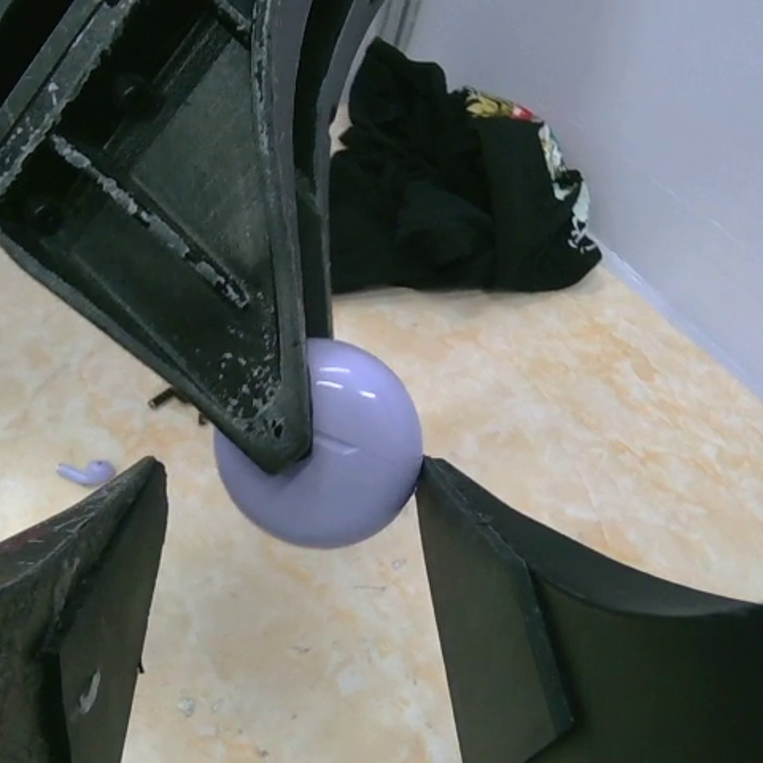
**Question:** From the jaws, how far left or right is the lavender earbud at pixel 75,476? No need to be exact. Tell me briefly.
**Answer:** My estimate is 14 cm to the left.

**Question:** how far do I still have to push forward to be even with the lavender earbud at pixel 75,476
No need to be exact. Tell me briefly.
**Answer:** 12 cm or so.

